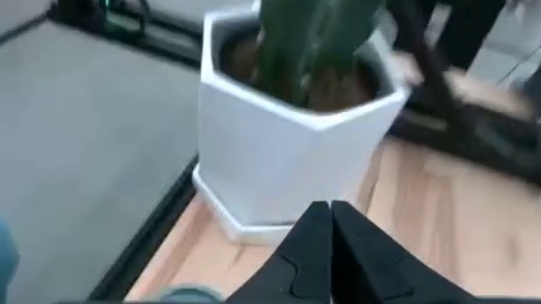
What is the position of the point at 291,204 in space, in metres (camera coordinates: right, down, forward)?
(0.016, 0.040, 0.315)

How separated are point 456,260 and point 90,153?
4.164ft

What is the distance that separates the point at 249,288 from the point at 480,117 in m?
0.49

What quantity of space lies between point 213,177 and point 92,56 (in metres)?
1.66

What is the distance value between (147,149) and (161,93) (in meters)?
0.33

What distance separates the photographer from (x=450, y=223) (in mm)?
372

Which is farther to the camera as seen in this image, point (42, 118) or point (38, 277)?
point (42, 118)

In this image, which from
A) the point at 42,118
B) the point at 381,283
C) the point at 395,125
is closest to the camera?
the point at 381,283

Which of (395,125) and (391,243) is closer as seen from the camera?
(391,243)

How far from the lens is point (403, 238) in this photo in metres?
0.35

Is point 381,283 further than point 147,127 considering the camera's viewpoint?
No

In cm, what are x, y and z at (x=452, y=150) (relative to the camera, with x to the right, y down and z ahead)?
(20.4, -0.1, 45.1)

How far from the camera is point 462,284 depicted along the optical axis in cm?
32.5

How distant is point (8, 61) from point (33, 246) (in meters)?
0.95

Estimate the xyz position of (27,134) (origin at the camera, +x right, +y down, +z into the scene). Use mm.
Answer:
(-809, -60, 1394)

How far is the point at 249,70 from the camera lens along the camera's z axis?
12.38 inches

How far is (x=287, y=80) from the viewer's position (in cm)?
28.3

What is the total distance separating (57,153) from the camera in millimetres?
1349

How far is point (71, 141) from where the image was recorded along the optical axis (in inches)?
54.86

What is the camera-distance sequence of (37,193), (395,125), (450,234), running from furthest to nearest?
(37,193)
(395,125)
(450,234)

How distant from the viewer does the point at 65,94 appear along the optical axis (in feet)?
5.14

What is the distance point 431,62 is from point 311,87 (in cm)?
16.7

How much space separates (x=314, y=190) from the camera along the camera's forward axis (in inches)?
12.08
